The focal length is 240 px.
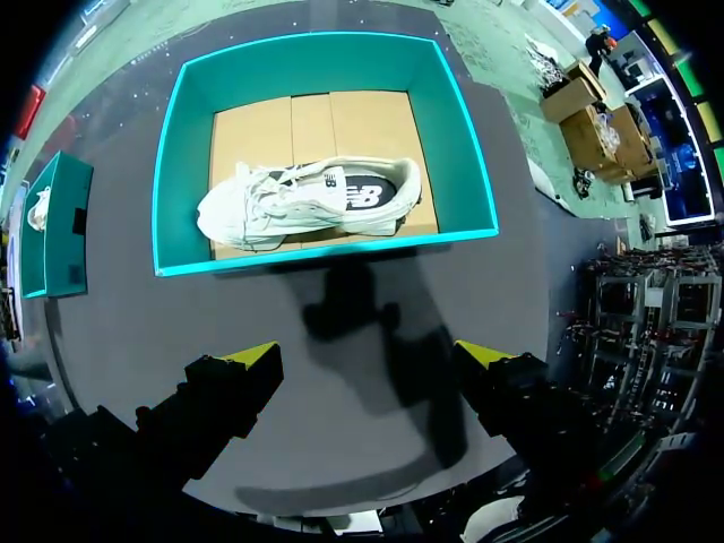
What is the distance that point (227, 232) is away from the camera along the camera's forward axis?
0.25m

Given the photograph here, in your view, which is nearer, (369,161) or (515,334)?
(369,161)

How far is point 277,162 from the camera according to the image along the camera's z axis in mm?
325

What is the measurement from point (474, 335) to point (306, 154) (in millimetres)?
411

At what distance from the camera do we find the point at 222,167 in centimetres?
30.9

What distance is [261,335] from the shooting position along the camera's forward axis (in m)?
0.32

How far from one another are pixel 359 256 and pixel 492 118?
1.393 ft

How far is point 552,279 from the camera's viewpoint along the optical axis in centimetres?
134.3

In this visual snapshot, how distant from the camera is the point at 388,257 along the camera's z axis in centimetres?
35.6

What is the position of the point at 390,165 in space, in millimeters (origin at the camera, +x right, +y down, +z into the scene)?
(27, -108, 257)

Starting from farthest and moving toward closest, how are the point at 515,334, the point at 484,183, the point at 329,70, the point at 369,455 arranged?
the point at 515,334
the point at 369,455
the point at 329,70
the point at 484,183

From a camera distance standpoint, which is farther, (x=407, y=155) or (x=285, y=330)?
(x=407, y=155)

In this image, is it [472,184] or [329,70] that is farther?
[329,70]

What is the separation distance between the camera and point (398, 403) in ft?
1.16

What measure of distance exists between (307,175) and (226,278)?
198mm

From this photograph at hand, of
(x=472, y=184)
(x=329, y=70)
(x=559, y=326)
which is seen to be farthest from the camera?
(x=559, y=326)

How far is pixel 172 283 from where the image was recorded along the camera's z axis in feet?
0.97

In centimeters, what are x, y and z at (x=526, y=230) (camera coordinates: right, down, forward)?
(32.5, -6.1, 40.8)

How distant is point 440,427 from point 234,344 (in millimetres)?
398

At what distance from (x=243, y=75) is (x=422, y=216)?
36.3 centimetres

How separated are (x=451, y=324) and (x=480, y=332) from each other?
6.6cm

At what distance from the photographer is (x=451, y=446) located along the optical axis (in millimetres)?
368

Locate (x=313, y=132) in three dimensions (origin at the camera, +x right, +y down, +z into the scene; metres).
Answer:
(-0.084, -0.201, 0.335)
